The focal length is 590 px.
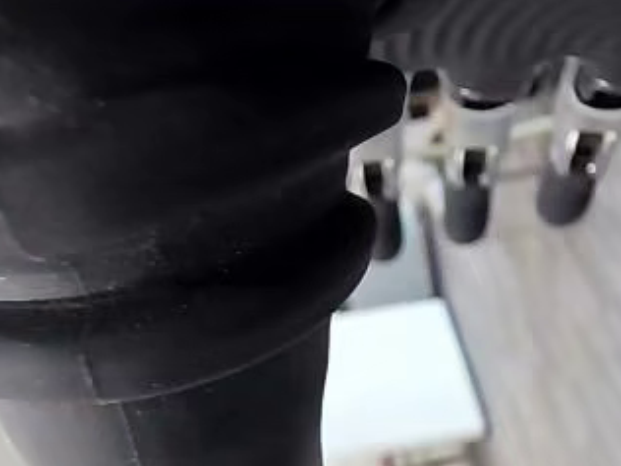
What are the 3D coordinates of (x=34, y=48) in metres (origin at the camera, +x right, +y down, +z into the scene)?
(-0.020, -0.013, 0.048)

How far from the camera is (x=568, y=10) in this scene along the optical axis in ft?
0.278

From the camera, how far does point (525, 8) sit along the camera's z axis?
0.278 feet

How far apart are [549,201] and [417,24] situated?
11.2 cm

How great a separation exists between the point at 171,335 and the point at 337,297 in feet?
0.064

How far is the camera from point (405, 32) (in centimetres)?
8.3

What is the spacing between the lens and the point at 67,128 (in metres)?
0.051

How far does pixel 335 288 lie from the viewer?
0.219ft

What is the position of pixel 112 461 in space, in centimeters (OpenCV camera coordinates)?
(-2.1, 2.5, 6.6)

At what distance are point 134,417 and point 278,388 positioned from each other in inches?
0.61

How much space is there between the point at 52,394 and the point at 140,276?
16mm

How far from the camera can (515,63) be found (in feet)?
0.337

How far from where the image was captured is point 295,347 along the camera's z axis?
6.8 centimetres

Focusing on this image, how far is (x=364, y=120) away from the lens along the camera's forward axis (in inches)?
2.45

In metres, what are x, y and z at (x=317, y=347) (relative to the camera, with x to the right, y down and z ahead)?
(0.001, 0.015, 0.075)

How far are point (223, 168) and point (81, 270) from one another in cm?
1.5

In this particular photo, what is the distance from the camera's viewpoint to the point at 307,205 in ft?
0.204
